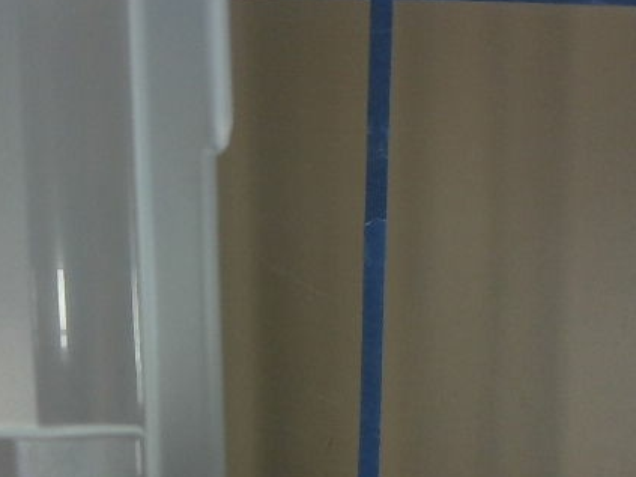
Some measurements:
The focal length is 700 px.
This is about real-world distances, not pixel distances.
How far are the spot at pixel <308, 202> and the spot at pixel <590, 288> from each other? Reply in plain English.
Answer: Around 13.7cm, point to point.
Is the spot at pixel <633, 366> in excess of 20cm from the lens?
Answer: Yes.
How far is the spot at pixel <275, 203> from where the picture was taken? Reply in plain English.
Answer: Approximately 31.8cm.
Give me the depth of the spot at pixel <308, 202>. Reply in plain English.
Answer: 31.9cm.
